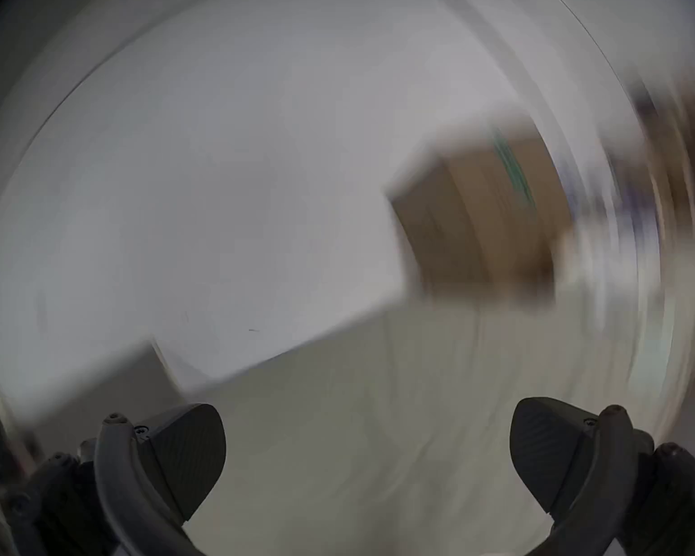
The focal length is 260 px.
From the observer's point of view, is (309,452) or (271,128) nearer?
(309,452)

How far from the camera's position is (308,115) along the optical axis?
1.21 metres

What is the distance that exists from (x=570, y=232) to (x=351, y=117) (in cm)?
121.6

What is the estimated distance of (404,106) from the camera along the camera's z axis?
1.25m

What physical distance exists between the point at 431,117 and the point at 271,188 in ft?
3.31

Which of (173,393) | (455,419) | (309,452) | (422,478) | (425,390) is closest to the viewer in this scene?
(422,478)

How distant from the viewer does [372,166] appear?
4.172 feet

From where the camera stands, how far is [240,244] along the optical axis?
48.35 inches

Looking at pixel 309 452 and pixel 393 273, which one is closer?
pixel 309 452

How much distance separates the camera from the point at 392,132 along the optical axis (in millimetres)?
1262

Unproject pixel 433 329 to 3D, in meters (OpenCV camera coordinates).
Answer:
(0.304, 0.184, 0.865)

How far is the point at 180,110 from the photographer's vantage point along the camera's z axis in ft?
3.67

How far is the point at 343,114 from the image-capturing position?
123.0 centimetres

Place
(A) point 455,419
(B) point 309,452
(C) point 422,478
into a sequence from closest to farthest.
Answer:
(C) point 422,478 → (A) point 455,419 → (B) point 309,452

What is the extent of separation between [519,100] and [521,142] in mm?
1205

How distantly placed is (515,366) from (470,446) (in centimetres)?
23.7

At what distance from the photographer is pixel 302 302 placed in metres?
1.28

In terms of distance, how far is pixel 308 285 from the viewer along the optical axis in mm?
1278

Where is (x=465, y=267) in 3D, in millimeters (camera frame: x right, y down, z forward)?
(439, -40, 887)

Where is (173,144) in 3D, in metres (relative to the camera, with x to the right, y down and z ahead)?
(-1.019, -0.768, 1.137)

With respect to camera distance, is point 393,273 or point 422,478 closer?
point 422,478

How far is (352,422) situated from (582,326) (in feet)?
2.02

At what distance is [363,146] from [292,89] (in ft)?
1.80
